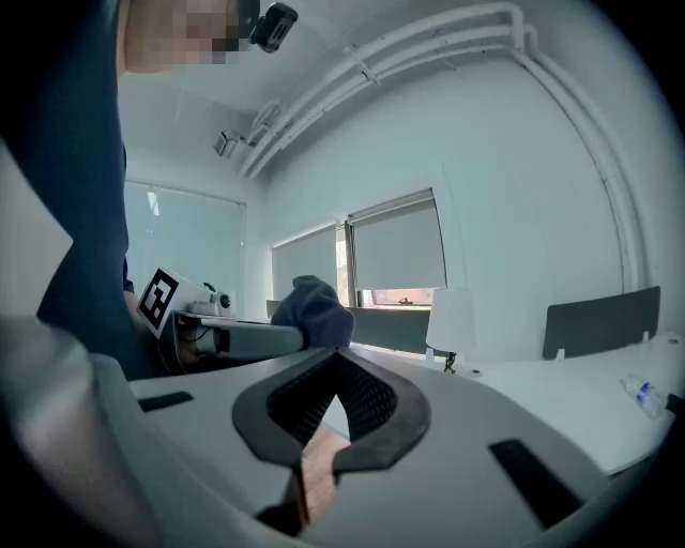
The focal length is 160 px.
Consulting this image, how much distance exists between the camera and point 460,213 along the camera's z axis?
0.713 meters

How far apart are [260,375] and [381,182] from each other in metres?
1.212

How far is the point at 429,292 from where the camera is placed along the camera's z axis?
3.946 ft

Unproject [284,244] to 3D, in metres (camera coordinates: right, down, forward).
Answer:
(-0.759, -0.362, 2.043)

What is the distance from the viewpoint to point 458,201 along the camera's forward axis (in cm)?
71.6

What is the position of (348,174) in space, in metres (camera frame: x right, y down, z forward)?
(0.052, -0.796, 1.210)

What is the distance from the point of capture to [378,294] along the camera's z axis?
4.927ft

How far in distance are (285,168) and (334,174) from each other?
1.053 m

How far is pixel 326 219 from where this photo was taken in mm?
1436

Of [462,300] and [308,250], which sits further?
[308,250]

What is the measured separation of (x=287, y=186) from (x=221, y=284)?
1.504 metres

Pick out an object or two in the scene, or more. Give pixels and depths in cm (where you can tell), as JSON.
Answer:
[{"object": "clear plastic water bottle", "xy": [642, 393]}, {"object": "cloth", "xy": [311, 311], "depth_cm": 14.5}, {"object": "lamp", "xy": [450, 320], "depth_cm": 41.6}]

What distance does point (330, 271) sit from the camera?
150.7 cm

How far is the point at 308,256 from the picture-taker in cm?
170.4

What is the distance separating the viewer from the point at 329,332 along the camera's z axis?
13.9 centimetres

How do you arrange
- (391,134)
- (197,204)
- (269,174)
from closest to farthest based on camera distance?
1. (391,134)
2. (197,204)
3. (269,174)

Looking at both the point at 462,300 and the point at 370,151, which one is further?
the point at 370,151

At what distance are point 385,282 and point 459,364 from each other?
2.359 feet
